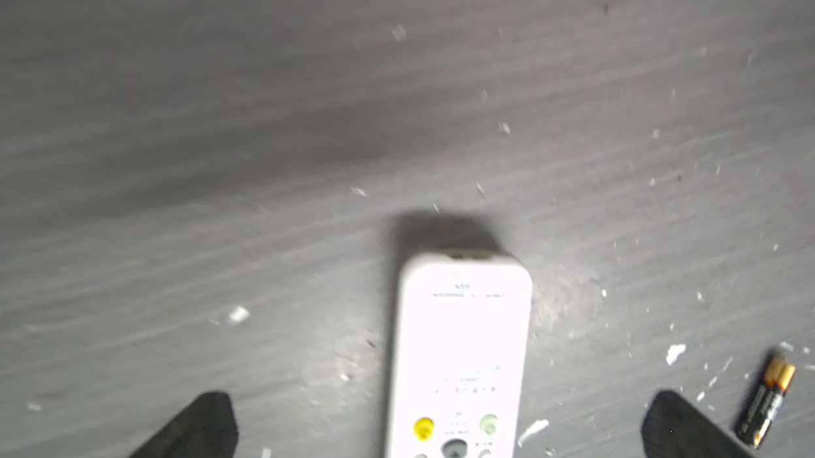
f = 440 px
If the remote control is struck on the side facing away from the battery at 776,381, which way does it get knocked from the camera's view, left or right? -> right
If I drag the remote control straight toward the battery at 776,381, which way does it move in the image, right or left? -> right
